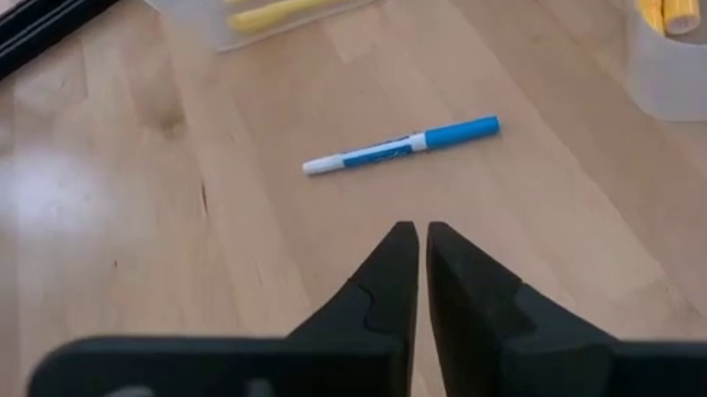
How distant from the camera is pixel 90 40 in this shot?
0.495 meters

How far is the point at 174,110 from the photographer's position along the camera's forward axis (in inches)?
16.16

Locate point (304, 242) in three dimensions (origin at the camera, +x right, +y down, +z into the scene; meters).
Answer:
(-0.032, 0.029, 0.317)

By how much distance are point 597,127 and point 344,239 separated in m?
0.172

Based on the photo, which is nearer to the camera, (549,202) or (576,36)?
(549,202)

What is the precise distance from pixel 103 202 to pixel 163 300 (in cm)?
11.7

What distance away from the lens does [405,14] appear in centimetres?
35.1

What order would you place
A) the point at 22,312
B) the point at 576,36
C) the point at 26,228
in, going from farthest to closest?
1. the point at 26,228
2. the point at 22,312
3. the point at 576,36

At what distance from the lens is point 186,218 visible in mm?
363

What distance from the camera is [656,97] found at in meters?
0.241

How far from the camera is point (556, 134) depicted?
27.6 cm

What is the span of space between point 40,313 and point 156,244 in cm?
11.4

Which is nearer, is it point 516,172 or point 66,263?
point 516,172

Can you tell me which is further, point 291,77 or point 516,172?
point 291,77

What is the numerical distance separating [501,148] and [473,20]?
0.347ft

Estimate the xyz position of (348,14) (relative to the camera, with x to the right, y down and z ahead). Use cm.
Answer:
(-0.4, -15.1, 37.3)

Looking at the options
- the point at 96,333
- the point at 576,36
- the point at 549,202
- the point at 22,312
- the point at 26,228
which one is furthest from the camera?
the point at 26,228

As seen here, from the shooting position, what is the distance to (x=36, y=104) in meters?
0.491

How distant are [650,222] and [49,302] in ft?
1.418

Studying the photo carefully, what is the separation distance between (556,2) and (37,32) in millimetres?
524

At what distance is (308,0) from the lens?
14.43 inches

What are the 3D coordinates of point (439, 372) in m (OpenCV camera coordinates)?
(0.048, 0.095, 0.258)

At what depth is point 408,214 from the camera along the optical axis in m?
0.296
